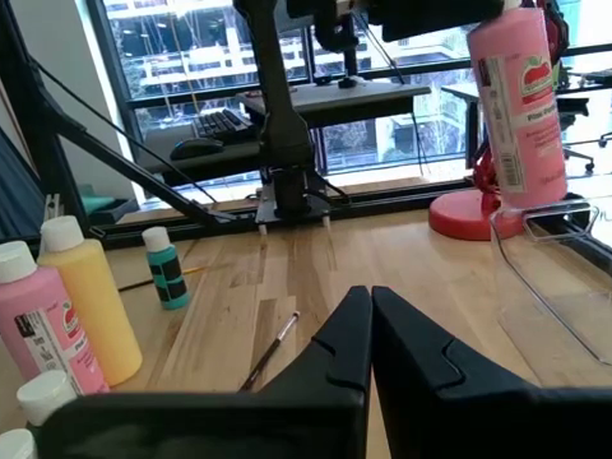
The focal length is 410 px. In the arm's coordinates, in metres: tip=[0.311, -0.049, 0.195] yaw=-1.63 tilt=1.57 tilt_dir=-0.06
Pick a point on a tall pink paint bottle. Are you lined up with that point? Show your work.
Tall pink paint bottle: pixel (517, 103)
Where the gripper would land if lowered vertically: below the picture
Offset right in the picture ≈ 0.116 m
Offset up in the picture ≈ 0.199 m
Picture right, in the arm's axes = (cos(yaw), sin(yaw)) = (cos(-1.63), sin(-1.63)) = (-0.059, -0.998)
Picture up, in the arm's axes = (-sin(yaw), cos(yaw)) = (0.998, -0.059)
Move = offset right × picture right + offset up × picture up = 0.116 × (-0.059, -0.998) + 0.199 × (0.998, -0.059) = (0.192, -0.128) m
Target = tip + move = (0.311, -0.049) + (0.192, -0.128) = (0.503, -0.177) m
Length of the move = √(0.192² + (-0.128)²) = 0.231 m
Lined up (within 0.02 m)? 0.231 ≥ 0.02, so no
